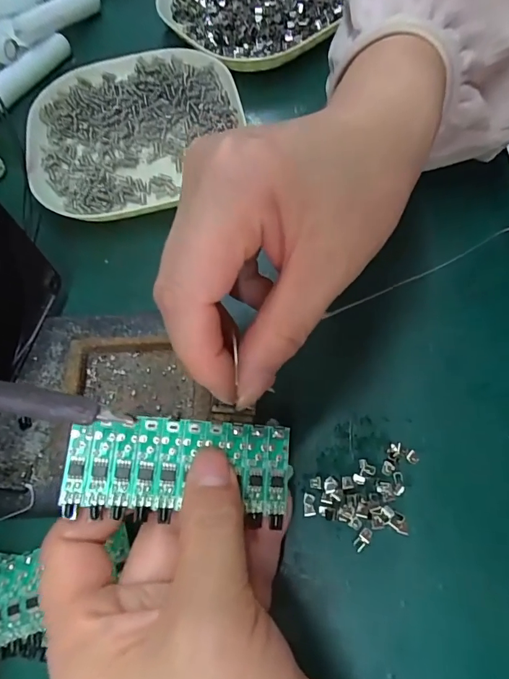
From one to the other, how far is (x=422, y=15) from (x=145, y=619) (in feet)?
0.837

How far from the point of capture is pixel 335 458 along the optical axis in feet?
0.685

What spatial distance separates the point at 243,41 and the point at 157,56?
2.75 inches

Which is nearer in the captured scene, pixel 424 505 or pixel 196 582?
pixel 196 582

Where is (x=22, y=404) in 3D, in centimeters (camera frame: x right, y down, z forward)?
(-6.1, 1.7, 11.3)

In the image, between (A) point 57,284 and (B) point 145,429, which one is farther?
(A) point 57,284

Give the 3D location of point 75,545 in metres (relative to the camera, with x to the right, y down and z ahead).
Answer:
(-0.060, 0.069, 0.146)

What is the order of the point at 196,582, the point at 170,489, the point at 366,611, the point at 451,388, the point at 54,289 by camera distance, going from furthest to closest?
the point at 54,289 → the point at 451,388 → the point at 366,611 → the point at 170,489 → the point at 196,582

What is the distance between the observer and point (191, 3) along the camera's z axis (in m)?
0.352

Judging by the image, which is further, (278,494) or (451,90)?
(451,90)

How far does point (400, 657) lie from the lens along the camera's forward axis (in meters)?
0.176

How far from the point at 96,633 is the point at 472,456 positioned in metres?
0.170

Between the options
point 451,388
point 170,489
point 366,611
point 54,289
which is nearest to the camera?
point 170,489

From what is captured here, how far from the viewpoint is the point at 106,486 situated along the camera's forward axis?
0.154 m

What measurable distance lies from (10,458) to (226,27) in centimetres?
33.7

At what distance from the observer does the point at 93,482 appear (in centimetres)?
15.3

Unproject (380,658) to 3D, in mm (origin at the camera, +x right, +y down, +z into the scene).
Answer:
(51, 129, 175)

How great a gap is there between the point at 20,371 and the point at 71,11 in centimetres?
31.3

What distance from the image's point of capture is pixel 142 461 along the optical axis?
158 millimetres

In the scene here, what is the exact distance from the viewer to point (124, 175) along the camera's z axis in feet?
0.949

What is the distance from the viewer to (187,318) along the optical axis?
0.128 meters

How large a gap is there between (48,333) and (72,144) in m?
0.152

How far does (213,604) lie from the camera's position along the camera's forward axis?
0.112 m
